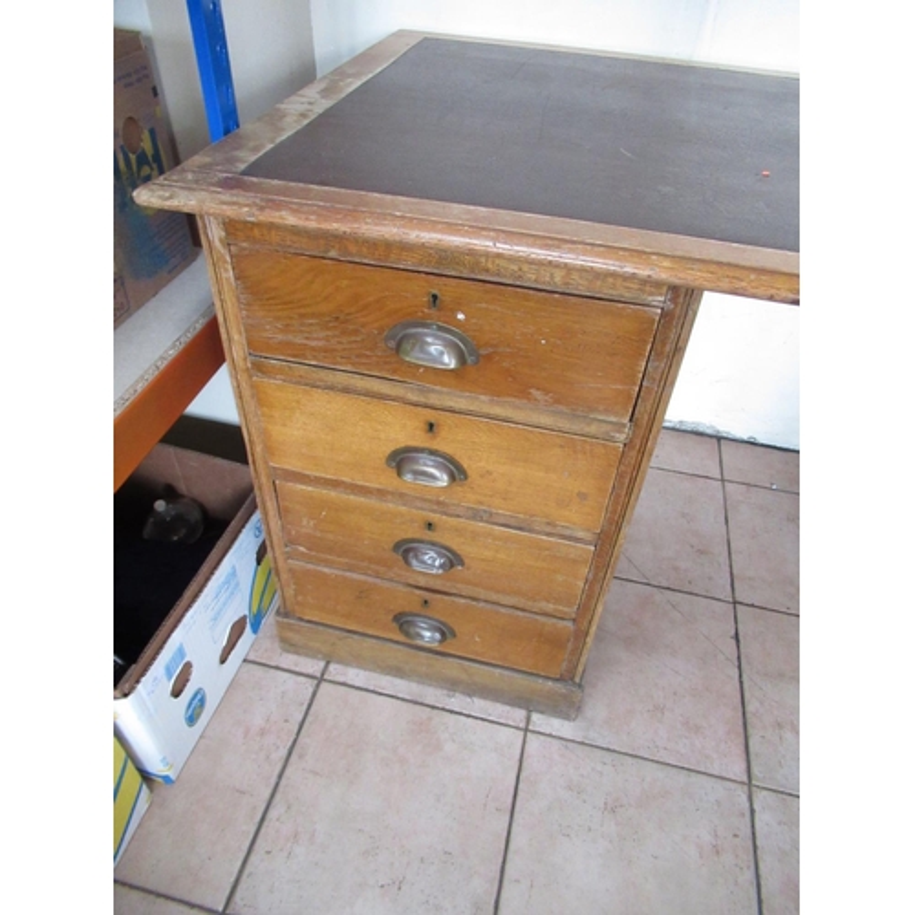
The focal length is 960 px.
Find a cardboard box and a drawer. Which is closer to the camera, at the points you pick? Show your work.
Cardboard box: at (194, 617), depth ≈ 120.4 cm
Drawer: at (445, 333), depth ≈ 92.2 cm
Comparison: 92.2 < 120.4
Answer: drawer
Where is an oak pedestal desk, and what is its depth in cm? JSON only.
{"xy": [476, 330], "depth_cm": 92.1}
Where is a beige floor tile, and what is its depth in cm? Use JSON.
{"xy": [663, 681], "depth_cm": 141.2}
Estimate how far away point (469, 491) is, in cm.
106.9
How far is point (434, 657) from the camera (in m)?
1.327
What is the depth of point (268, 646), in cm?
142.4
